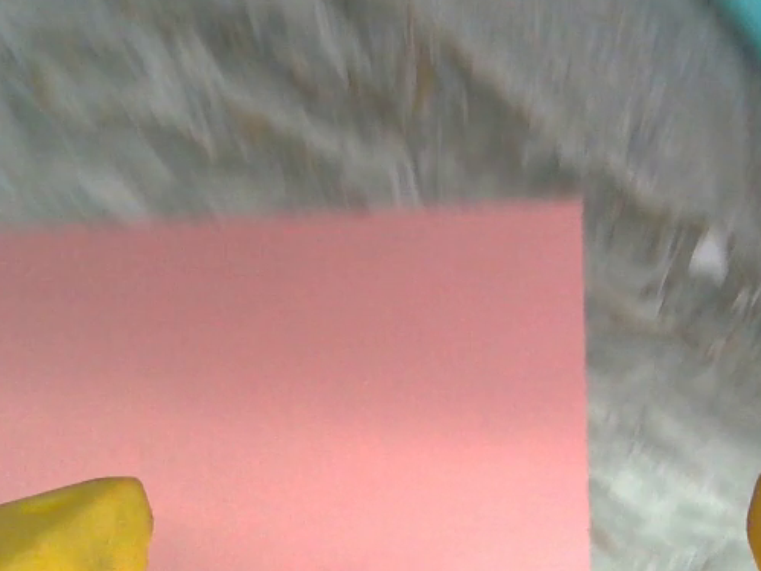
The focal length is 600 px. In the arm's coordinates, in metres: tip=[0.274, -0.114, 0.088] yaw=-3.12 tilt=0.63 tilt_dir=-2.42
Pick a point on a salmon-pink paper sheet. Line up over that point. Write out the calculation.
Salmon-pink paper sheet: pixel (340, 400)
Spot straight below the gripper: (307, 400)
Gap right in the image ≈ 0.009 m
Gap up in the image ≈ -0.001 m
Image right, in the arm's axes = (cos(yaw), sin(yaw)) = (cos(-3.12), sin(-3.12)) = (-1.000, -0.022)
Image up, in the arm's axes = (-sin(yaw), cos(yaw)) = (0.022, -1.000)
Move = gap right × image right + gap up × image up = 0.009 × (-1.000, -0.022) + (-0.001) × (0.022, -1.000) = (-0.009, 0.001) m
New position = tip + move = (0.274, -0.114) + (-0.009, 0.001) = (0.265, -0.113) m
Length of the move = √((-0.009)² + 0.001²) = 0.009 m
Lined up to begin with (within 0.02 m)? 0.009 < 0.02, so yes
